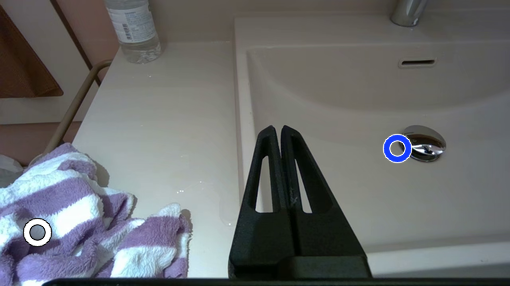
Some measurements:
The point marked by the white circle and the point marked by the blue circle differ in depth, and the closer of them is the point marked by the white circle.
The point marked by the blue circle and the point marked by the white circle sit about 0.465 m from each other.
